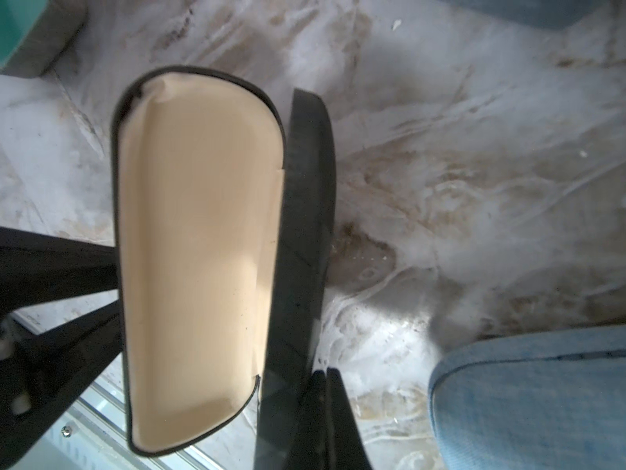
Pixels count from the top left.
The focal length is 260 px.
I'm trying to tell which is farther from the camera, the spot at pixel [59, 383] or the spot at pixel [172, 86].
The spot at pixel [59, 383]
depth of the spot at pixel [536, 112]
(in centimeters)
Approx. 8.5 centimetres
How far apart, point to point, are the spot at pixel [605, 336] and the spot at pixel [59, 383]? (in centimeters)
Approx. 18.8 centimetres
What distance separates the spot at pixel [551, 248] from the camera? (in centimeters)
Approx. 9.2 centimetres
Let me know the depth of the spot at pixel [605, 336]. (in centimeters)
Approx. 8.2 centimetres
